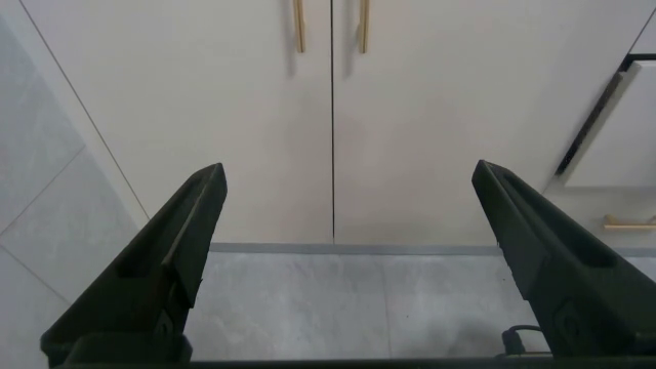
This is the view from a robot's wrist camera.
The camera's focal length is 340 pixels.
Which is at a greater distance from the camera, the grey tiled floor at column 339, row 297 or pixel column 441, row 50?
The grey tiled floor at column 339, row 297
Which is at a greater distance from the camera, pixel column 298, row 27 or pixel column 337, row 289?
Pixel column 337, row 289
Which is at a greater distance from the camera, pixel column 578, row 23 or pixel column 162, row 147?
Pixel column 162, row 147
How far apart are pixel column 441, row 50 and the grey tiled floor at column 339, row 297 in real space, point to point? (in m) A rough figure will do.
0.60 meters
how far away is pixel column 578, row 23 from pixel column 298, row 27
(in m) A rough figure will do.
0.37 meters
distance pixel column 162, row 147 and pixel column 337, row 289
(in m) A rough figure will do.
0.52 meters
the camera and pixel column 170, row 90 less than 0.8 meters apart? True or false?
True
From where this photo was taken, how far away is pixel column 331, row 36? (in m) A rough figure will do.
0.46 meters
